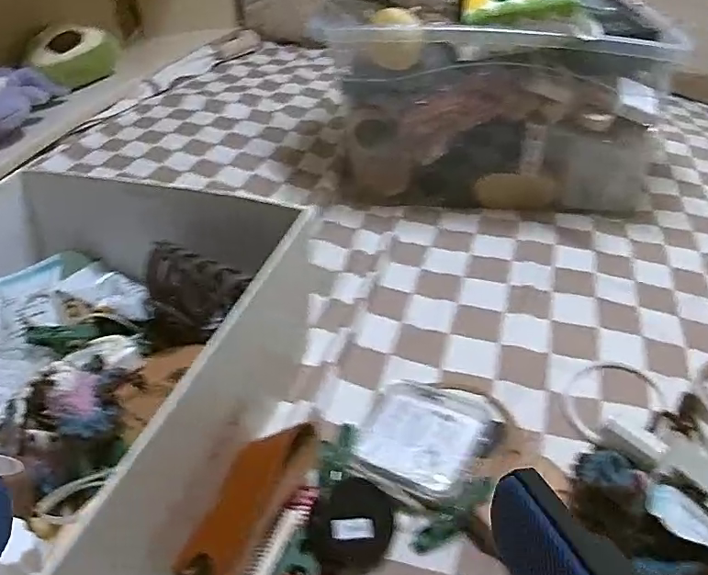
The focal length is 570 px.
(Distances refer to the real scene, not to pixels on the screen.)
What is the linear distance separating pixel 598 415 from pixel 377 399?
154 millimetres

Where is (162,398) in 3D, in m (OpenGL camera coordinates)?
(-0.105, -0.062, -0.298)

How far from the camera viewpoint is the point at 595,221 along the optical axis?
1.808ft

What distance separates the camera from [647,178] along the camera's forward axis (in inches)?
24.32

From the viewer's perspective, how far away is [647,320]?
1.403 feet

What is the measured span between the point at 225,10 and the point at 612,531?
3.679ft

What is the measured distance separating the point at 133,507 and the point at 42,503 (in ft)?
0.23

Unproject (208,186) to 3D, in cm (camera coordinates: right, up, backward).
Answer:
(-16.1, 11.5, -61.7)

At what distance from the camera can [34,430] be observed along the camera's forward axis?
0.817 feet

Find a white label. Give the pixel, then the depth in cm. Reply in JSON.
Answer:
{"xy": [350, 526], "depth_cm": 27.5}

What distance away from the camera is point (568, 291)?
0.46 m

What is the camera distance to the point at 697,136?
0.70 meters

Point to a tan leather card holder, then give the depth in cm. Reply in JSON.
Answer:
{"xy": [251, 519], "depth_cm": 25.8}

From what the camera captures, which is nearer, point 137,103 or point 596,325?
point 596,325

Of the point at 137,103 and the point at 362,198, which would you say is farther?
the point at 137,103

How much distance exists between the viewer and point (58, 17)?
0.91 m

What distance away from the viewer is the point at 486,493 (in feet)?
0.95

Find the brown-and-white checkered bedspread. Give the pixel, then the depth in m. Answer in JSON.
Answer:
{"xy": [478, 301], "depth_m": 0.461}

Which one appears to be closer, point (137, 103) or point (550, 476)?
point (550, 476)

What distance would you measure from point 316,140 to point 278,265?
0.43 metres
